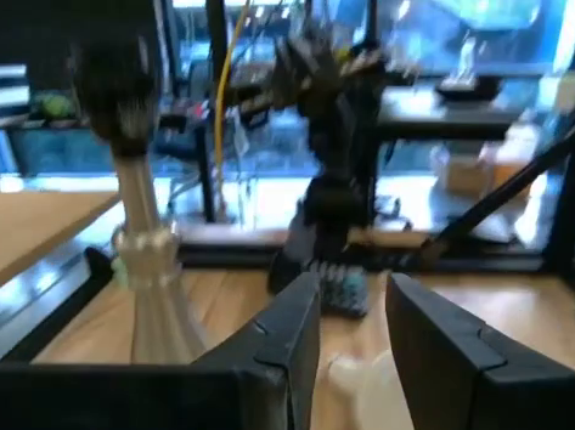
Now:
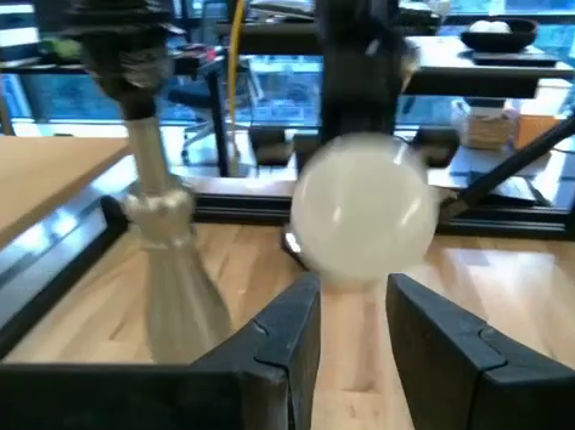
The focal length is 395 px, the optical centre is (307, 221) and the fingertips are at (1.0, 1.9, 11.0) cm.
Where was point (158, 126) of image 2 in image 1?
[148, 170]
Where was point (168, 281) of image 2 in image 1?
[154, 318]
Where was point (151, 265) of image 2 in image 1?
[137, 304]
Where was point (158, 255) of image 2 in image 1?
[145, 294]
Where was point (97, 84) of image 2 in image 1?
[91, 129]
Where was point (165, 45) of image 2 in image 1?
[156, 98]
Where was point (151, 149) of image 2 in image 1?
[142, 187]
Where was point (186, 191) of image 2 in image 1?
[172, 235]
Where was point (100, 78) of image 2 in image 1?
[93, 122]
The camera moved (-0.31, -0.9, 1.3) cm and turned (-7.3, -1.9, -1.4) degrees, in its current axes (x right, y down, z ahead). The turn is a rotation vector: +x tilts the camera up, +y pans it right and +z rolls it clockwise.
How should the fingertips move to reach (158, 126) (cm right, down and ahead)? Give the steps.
Same point in image 1: (148, 170)
Lens distortion: small
Corrected for the turn = (148, 170) rotated by (7.3, 1.9, 1.4) degrees = (161, 115)
Disparity in y = 115 − 126 = -11 px
Pixels from centre = 115 − 221 = -106 px
Depth = (focal length × move down − pixels from centre × move ahead) / disparity = (395 × (-0.9) − (-106) × 1.3) / (-11) = (-355.5 − (-137.8)) / (-11) = -217.7 / (-11) = 19.8 cm
Right of the camera = (x − centre x) × depth / focal length = (158 − 307) × 19.8 / 395 = -7.5 cm
Down from the camera = (y − centre y) × depth / focal length = (126 − 221) × 19.8 / 395 = -4.8 cm
Offset = (right, down, depth) − fingertips = (-7.5, -4.8, 19.8) − (1.0, 1.9, 11.0) = (-8.5, -6.7, 8.8) cm
Between the fingers? no
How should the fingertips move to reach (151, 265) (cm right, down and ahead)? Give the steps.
Same point in image 1: (137, 304)
Lens distortion: small
Corrected for the turn = (137, 304) rotated by (7.3, 1.9, 1.4) degrees = (154, 248)
Disparity in y = 248 − 265 = -17 px
Pixels from centre = 248 − 221 = 27 px
Depth = (focal length × move down − pixels from centre × move ahead) / disparity = (395 × (-0.9) − 27 × 1.3) / (-17) = (-355.5 − 35.1) / (-17) = -390.6 / (-17) = 23.0 cm
Right of the camera = (x − centre x) × depth / focal length = (151 − 307) × 23.0 / 395 = -9.1 cm
Down from the camera = (y − centre y) × depth / focal length = (265 − 221) × 23.0 / 395 = 2.6 cm
Offset = (right, down, depth) − fingertips = (-9.1, 2.6, 23.0) − (1.0, 1.9, 11.0) = (-10.1, 0.7, 12.0) cm
Between the fingers? no
